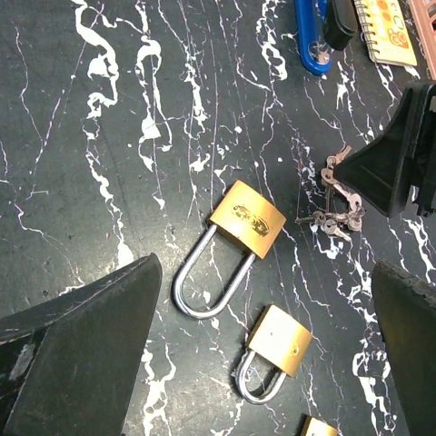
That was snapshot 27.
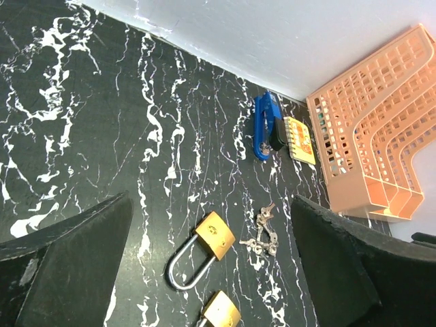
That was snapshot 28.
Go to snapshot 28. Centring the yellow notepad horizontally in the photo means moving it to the left.
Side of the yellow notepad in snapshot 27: right.
